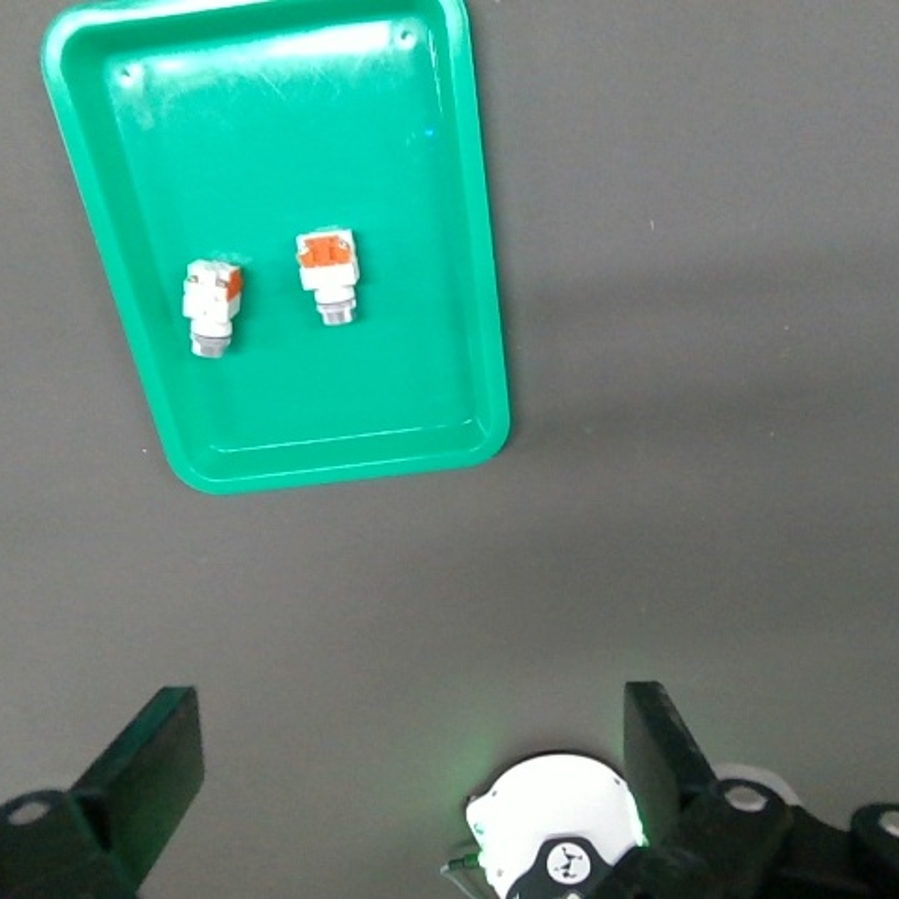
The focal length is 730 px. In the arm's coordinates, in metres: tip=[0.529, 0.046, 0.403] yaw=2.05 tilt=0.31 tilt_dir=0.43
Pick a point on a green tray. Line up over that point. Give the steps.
Green tray: at (233, 130)
Spot straight below the gripper: (454, 326)
Offset right in the image ≈ -0.146 m
Offset up in the image ≈ 0.138 m
Image right, in the arm's axes = (cos(yaw), sin(yaw)) = (cos(2.05), sin(2.05)) = (-0.461, 0.887)
Image up, in the arm's axes = (-sin(yaw), cos(yaw)) = (-0.887, -0.461)
Move = offset right × image right + offset up × image up = -0.146 × (-0.461, 0.887) + 0.138 × (-0.887, -0.461) = (-0.055, -0.193) m
Goal = tip + move = (0.529, 0.046) + (-0.055, -0.193) = (0.474, -0.147) m
Length of the move = √((-0.055)² + (-0.193)²) = 0.201 m
Lined up before the move (within 0.02 m)? 0.201 ≥ 0.02, so no
